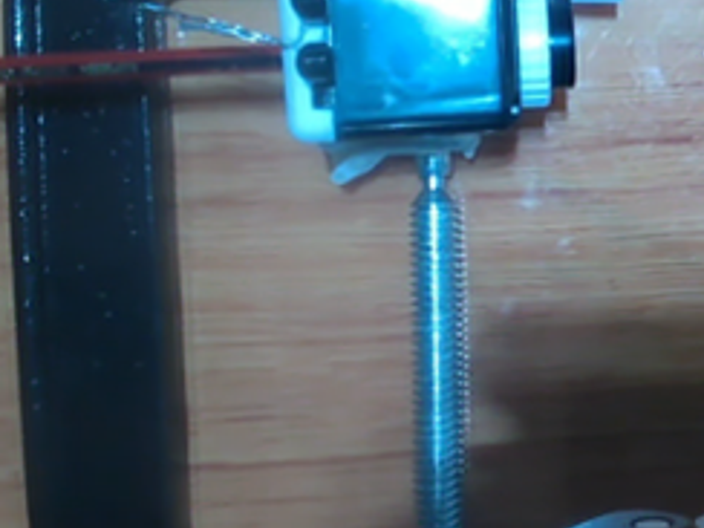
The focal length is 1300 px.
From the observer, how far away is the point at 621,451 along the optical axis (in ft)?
1.348

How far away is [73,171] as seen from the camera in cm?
41.3

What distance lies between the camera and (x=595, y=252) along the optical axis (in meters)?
0.405

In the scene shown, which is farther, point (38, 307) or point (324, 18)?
point (38, 307)

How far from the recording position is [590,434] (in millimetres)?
412

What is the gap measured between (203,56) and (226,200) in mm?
50

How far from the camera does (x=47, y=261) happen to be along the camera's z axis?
1.369 ft

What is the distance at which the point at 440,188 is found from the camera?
15.75 inches

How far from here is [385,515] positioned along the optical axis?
16.72 inches

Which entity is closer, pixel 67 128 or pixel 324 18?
pixel 324 18

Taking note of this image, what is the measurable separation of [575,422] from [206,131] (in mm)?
147

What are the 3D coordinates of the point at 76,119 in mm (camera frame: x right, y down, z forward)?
(-81, -44, 411)

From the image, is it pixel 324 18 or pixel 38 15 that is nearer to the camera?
pixel 324 18

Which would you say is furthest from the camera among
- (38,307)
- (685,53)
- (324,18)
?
(38,307)

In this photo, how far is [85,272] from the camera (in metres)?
0.416

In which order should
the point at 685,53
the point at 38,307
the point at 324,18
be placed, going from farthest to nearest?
the point at 38,307
the point at 685,53
the point at 324,18

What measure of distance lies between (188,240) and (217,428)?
6.0 centimetres

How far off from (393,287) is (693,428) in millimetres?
105

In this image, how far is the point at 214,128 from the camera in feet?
1.364

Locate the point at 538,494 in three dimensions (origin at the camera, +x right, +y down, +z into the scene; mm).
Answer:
(59, 74, 417)

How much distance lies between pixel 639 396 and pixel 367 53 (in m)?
0.152

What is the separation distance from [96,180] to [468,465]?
14.4 cm

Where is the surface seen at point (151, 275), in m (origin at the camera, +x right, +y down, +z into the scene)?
(-0.060, 0.003, 0.415)
